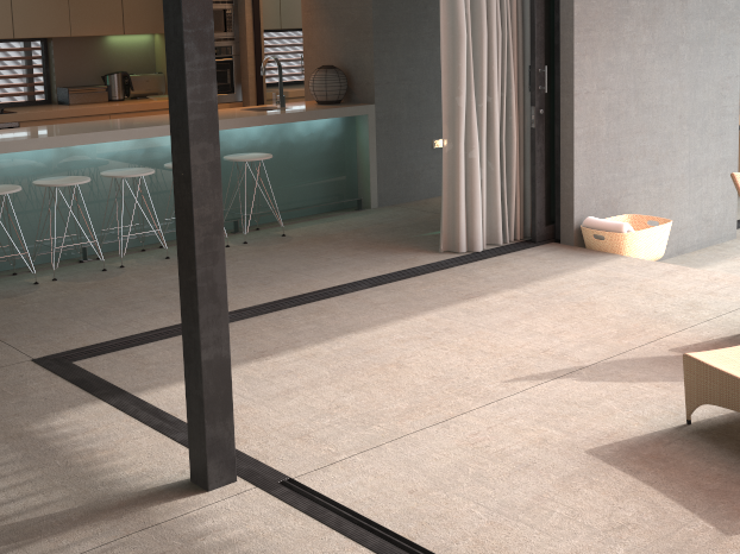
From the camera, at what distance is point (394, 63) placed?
29.4ft

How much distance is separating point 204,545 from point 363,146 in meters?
5.88

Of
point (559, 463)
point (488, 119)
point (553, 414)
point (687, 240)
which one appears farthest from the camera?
point (687, 240)

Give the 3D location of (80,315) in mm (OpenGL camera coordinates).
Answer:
(-1658, -216, -6116)

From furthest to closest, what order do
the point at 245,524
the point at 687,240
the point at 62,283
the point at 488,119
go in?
the point at 687,240 → the point at 488,119 → the point at 62,283 → the point at 245,524

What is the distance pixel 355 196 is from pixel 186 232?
218 inches

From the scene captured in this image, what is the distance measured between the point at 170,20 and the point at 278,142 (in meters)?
5.04

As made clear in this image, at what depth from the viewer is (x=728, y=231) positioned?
8.86 metres

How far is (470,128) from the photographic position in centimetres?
717

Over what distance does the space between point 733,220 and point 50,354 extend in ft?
19.4

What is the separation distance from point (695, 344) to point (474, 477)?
6.26ft

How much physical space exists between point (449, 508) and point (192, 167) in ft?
4.80

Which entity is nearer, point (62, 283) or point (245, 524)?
point (245, 524)

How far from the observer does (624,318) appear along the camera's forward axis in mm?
5787

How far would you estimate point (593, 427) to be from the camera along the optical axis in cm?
434

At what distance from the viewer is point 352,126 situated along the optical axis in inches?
354

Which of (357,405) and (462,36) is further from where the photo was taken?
(462,36)

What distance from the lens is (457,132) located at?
7130 mm

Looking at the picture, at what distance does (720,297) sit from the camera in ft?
20.1

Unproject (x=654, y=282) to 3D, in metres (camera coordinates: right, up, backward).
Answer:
(1.76, -0.03, -6.50)

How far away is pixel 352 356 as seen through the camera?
5.32m

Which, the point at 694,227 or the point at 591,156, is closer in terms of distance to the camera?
the point at 591,156

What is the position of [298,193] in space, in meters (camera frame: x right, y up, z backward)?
(-0.60, 0.70, -8.75)
